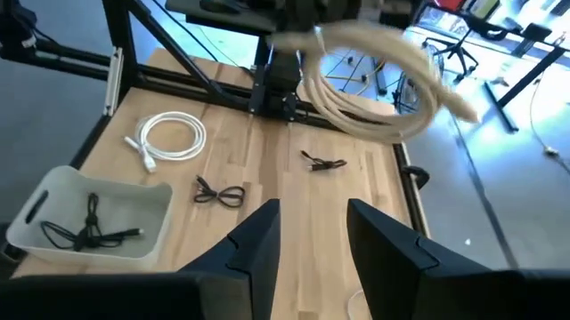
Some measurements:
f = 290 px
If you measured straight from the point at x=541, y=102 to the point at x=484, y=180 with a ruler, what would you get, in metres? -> approx 1.949 metres
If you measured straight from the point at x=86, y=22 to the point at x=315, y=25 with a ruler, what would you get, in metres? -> approx 2.558 metres
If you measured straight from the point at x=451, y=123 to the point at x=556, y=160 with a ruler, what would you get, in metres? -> approx 1.064 metres
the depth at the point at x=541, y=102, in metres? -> About 3.337 metres from the camera.
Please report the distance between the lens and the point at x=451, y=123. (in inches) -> Around 105.2 inches.
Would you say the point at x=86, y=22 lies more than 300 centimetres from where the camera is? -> nope
